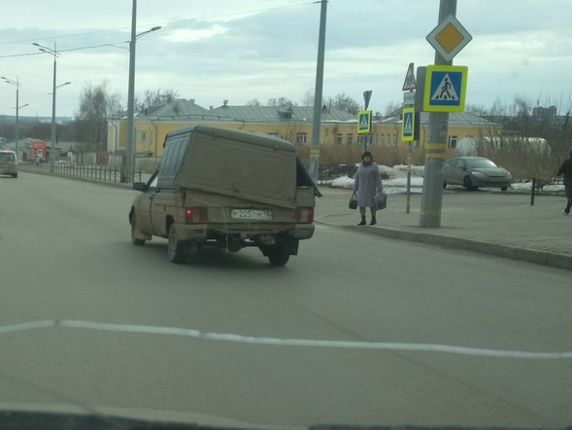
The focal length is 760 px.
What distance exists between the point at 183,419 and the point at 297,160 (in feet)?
24.5

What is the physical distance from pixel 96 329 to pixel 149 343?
74 centimetres

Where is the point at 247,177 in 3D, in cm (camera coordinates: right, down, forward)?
(-56, -54, 1089)

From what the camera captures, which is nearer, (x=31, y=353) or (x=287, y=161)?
(x=31, y=353)

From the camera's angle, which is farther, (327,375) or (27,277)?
(27,277)

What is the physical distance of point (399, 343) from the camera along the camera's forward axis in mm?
6589

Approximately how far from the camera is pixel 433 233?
50.3 feet

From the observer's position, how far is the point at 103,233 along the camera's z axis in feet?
49.9

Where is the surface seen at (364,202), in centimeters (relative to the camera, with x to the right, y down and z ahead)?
(186, -29, 1803)

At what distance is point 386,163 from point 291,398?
4656cm

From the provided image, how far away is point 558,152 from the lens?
34.8 m

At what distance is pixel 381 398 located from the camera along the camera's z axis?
501cm

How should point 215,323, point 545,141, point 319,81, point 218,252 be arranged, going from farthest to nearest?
point 545,141, point 319,81, point 218,252, point 215,323

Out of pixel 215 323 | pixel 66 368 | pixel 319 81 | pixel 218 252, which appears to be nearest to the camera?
pixel 66 368

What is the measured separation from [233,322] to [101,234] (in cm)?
844

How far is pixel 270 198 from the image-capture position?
430 inches

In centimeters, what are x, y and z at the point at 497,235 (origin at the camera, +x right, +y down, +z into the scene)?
(412, 41, 1486)

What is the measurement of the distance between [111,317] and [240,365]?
2.06 metres

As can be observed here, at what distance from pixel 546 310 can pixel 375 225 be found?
9866mm

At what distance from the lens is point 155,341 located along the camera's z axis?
636 cm

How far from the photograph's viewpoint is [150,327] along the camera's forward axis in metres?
6.89

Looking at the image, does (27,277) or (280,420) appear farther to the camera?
(27,277)

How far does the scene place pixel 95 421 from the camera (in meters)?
4.14
